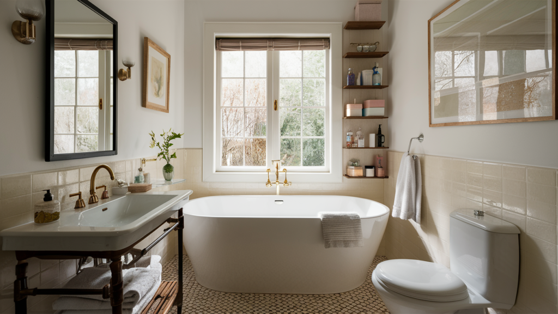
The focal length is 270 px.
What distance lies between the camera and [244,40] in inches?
117

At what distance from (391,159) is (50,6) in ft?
9.28

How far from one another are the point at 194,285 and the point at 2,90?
6.10 ft

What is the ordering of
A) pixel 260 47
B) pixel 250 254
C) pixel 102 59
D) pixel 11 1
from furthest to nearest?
pixel 260 47 → pixel 250 254 → pixel 102 59 → pixel 11 1

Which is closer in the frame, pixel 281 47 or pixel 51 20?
pixel 51 20

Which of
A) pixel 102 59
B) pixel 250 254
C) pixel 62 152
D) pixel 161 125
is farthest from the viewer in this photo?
pixel 161 125

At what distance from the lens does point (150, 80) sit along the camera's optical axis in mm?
2248

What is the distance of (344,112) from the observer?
2945 millimetres

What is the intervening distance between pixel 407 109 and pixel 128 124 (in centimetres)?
239

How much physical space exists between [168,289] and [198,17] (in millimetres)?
2681

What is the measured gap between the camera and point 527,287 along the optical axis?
1.33 metres

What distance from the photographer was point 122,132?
6.25 ft

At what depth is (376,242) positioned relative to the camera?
214 cm

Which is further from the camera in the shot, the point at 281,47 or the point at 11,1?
the point at 281,47

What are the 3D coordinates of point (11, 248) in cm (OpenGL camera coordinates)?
(-103, -35, -103)

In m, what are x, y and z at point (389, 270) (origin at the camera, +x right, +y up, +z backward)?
(0.64, -0.66, -1.55)

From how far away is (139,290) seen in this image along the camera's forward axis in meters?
1.26

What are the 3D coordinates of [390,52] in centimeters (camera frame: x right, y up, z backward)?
(118, 110, -282)

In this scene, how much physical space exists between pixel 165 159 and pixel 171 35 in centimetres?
127

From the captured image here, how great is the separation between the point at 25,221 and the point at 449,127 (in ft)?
8.25

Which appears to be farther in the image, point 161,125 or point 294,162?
point 294,162

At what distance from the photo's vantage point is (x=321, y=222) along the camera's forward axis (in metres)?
1.97

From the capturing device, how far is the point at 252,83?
120 inches
